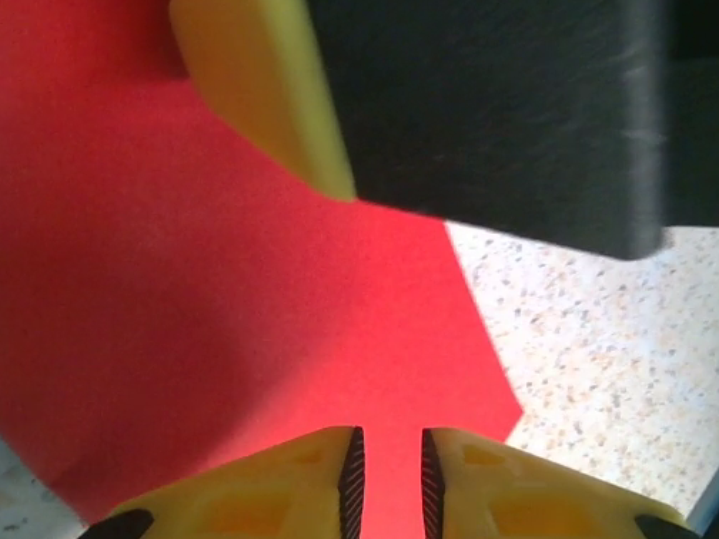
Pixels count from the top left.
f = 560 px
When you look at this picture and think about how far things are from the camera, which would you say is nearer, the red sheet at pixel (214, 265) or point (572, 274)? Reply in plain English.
That would be the red sheet at pixel (214, 265).
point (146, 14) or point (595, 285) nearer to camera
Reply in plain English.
It looks like point (146, 14) is nearer.
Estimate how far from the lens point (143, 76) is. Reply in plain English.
About 0.090 m from the camera.
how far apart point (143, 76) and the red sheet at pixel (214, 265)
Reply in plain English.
Just about 0.034 m.
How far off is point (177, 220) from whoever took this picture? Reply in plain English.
Somewhere near 0.096 m.
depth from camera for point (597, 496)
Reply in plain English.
Looks like 0.065 m.
